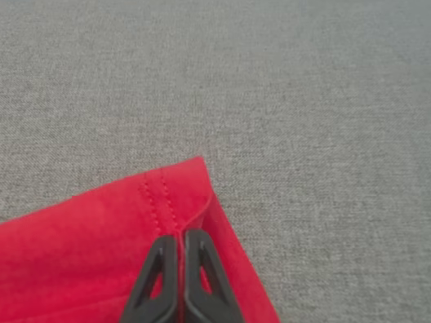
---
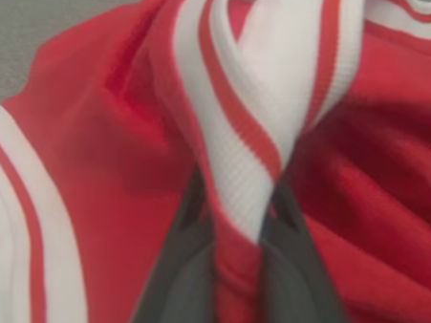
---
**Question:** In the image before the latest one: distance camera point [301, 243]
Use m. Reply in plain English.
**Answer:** About 0.130 m.

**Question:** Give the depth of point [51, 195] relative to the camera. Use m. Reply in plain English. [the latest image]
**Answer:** Close to 0.166 m.

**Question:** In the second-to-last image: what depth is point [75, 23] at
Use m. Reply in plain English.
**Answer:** Roughly 0.222 m from the viewpoint.

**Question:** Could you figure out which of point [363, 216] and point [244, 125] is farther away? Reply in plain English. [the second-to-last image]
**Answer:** It would be point [244, 125].

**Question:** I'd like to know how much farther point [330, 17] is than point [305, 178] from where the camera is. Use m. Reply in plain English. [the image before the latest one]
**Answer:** About 0.066 m further away.

